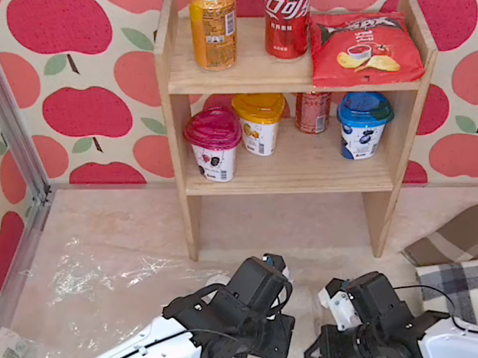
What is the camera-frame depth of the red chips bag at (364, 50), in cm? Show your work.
True size: about 16.0 cm
Edge pixels: (309, 50), (419, 50)
Size in the image = 419 - 309 = 110 px
Focal length: about 530 px
Depth = focal length * true size / size in the image = 530 * 16.0 / 110 = 77.1 cm
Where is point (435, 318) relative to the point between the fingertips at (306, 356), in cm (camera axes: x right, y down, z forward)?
15.3, -10.1, -21.9
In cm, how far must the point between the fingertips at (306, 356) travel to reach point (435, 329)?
29.7
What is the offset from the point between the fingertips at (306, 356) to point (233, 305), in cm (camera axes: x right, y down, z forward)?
-11.1, -12.5, -26.9
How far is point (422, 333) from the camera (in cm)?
67.5
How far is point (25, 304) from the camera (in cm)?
104.3
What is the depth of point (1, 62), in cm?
102.4
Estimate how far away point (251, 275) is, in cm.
64.4
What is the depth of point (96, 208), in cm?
119.8
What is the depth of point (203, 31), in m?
0.738
